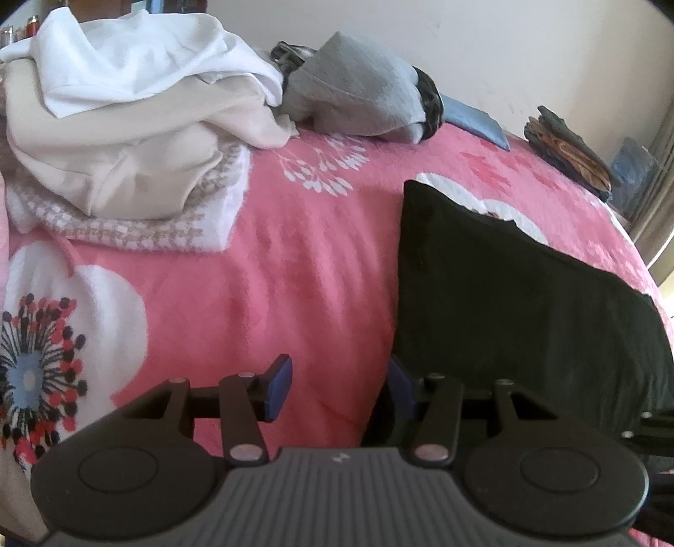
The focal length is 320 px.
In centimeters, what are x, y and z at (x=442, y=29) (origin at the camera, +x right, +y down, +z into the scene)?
(49.2, -121.4, 103.3)

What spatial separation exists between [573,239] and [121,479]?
0.543 meters

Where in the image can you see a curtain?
[657,177]

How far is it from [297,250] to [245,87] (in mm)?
185

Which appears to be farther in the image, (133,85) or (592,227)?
(592,227)

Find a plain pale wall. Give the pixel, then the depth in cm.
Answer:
(506, 51), 100.7 cm

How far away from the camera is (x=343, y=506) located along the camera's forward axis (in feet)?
0.157

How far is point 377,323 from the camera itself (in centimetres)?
21.4

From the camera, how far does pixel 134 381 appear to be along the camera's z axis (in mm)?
155

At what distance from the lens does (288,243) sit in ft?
0.813

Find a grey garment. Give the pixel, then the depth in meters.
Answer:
[358,97], 0.338 meters

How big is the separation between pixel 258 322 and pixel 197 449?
139 mm

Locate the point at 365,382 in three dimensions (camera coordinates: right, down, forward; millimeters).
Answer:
(17, 57, 185)

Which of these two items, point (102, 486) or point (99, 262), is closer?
point (102, 486)

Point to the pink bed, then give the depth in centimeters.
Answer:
(295,269), 23.2 centimeters

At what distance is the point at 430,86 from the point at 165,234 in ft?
1.363

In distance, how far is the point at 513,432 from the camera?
2.37 inches

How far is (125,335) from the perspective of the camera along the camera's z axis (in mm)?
170

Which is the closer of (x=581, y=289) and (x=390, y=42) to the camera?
(x=581, y=289)

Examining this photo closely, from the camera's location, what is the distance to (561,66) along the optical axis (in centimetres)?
94.0

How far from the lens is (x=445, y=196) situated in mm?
319
